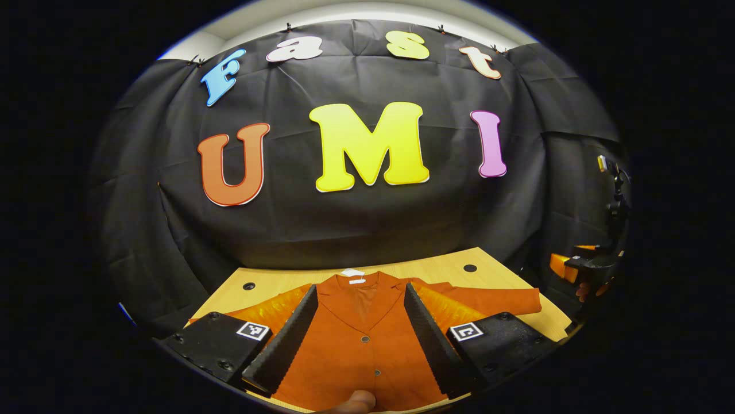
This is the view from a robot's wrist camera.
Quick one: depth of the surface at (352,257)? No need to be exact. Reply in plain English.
It's roughly 647 mm from the lens.
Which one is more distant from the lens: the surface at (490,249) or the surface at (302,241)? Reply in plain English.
Looks like the surface at (490,249).
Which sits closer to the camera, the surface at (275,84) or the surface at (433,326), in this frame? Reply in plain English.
The closer one is the surface at (433,326).
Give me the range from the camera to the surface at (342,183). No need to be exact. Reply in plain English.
Around 528 mm.
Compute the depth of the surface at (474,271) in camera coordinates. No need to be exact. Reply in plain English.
Looks like 548 mm.
